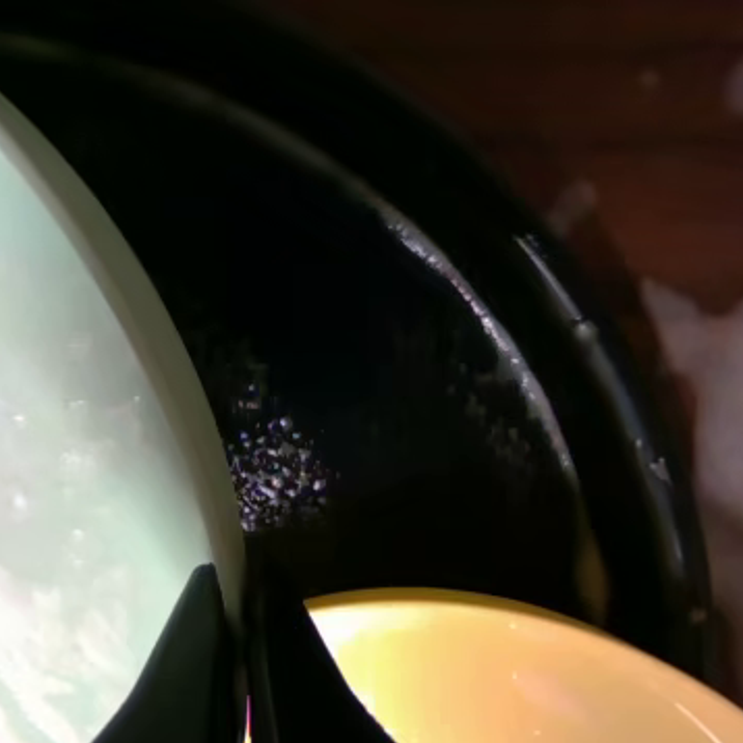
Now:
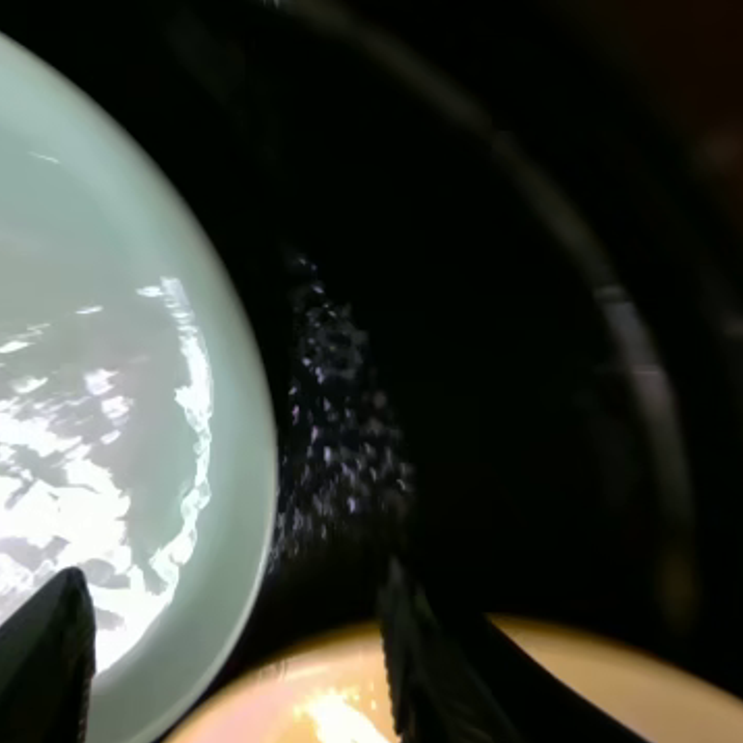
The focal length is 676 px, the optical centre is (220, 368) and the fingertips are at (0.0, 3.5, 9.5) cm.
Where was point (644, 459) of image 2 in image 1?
[537, 460]
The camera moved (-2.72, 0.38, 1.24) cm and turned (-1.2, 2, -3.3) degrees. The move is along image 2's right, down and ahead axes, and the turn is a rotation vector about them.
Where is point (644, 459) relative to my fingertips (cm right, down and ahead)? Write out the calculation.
In image 1: (537, 460)
Lens distortion: small
Corrected for the turn = (537, 460) rotated by (1.2, -2, 3.3) degrees = (503, 461)
Disparity in x = 503 - 644 = -141 px
Pixels from centre = 503 - 220 = 283 px
Depth = (focal length * move right - pixels from centre * move ahead) / disparity = (676 * (-2.72) - 283 * 1.24) / (-141) = (-1838.72 - 350.92) / (-141) = -2189.64 / (-141) = 15.5 cm
Right of the camera = (x - centre x) * depth / focal length = (644 - 220) * 15.5 / 676 = 9.7 cm
Down from the camera = (y - centre y) * depth / focal length = (459 - 368) * 15.5 / 676 = 2.1 cm
Offset = (right, down, depth) - fingertips = (9.7, 2.1, 15.5) - (0.0, 3.5, 9.5) = (9.7, -1.4, 6.0) cm
Is that point where the fingertips would close? no
